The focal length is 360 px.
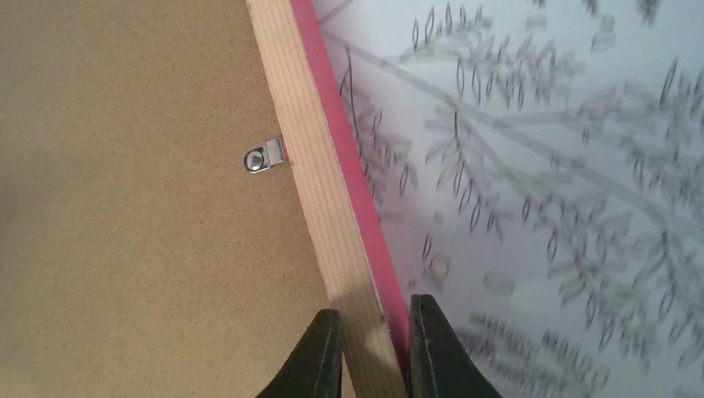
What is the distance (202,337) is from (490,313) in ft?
0.33

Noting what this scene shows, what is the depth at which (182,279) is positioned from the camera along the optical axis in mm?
135

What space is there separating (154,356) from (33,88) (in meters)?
0.14

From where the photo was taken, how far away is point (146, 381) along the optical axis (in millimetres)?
142

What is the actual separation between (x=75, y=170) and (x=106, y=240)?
0.121 ft

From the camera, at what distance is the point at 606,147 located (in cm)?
9.0

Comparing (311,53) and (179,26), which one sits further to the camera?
(179,26)

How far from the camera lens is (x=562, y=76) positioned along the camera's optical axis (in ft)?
0.31

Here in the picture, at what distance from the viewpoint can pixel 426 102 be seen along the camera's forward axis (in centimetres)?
10.7

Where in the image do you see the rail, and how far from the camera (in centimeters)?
(312,157), 10.2 centimeters

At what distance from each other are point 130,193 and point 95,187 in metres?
0.02

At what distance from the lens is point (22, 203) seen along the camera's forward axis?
0.17m

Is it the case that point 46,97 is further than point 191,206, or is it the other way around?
point 46,97

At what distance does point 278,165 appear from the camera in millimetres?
120

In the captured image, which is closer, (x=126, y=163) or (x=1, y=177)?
(x=126, y=163)

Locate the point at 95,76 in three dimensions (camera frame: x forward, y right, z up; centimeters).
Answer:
(15.3, -11.2, 5.5)

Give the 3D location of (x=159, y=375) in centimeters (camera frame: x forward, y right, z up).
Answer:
(13.9, -7.6, -6.8)

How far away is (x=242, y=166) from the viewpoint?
0.13 metres
